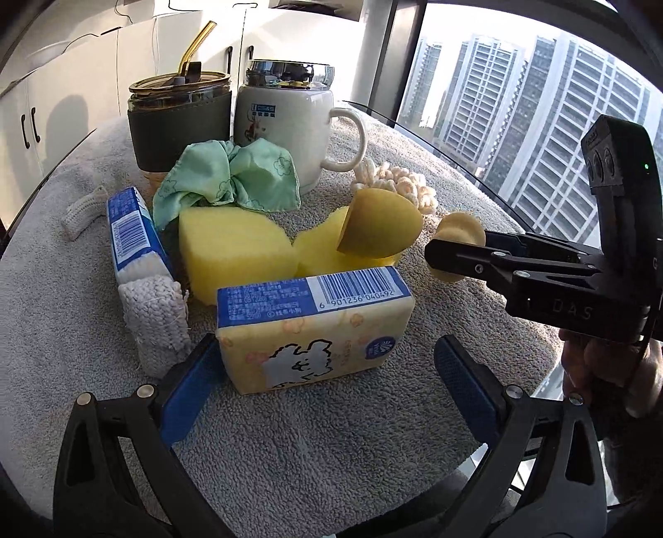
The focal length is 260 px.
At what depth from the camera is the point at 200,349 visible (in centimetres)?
8.8

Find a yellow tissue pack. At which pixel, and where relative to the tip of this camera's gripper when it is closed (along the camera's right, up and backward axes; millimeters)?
(315, 327), offset (-4, 14, 47)

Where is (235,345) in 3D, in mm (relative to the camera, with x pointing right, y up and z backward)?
(-30, -26, -76)

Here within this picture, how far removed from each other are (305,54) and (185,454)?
892 millimetres

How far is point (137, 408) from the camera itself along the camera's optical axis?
0.171 feet

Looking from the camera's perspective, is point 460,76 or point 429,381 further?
point 460,76

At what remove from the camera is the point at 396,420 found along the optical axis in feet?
0.354

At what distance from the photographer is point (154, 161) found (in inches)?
5.76

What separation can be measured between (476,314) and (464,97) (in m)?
0.948

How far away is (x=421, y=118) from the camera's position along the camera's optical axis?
0.812 m

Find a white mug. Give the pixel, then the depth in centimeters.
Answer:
(282, 137), 17.7 centimeters

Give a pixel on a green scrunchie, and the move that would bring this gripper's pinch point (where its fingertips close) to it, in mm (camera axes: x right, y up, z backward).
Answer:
(224, 178), offset (-64, 87, -11)

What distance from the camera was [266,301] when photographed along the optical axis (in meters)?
0.085

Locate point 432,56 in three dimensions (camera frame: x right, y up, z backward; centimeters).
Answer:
(35.9, 72.2, -61.1)

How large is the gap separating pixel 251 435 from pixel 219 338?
0.188 ft

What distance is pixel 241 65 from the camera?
0.546m

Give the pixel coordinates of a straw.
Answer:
(194, 48)

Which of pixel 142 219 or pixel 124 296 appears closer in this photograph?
pixel 124 296

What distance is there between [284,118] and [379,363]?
0.176m

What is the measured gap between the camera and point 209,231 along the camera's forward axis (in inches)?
4.70

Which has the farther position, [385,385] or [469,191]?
[469,191]
